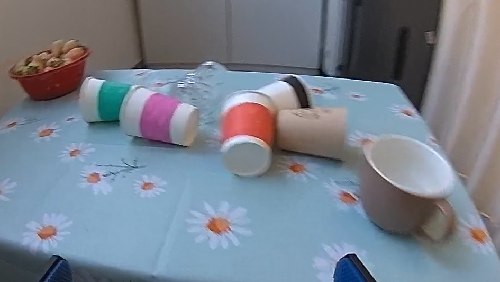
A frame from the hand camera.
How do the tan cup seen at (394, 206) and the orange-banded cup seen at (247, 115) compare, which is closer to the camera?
the tan cup
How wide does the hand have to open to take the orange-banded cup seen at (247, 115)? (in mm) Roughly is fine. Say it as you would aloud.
sixty-four millimetres
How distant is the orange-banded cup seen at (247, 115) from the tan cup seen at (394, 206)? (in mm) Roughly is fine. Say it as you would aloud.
one hundred ninety-six millimetres
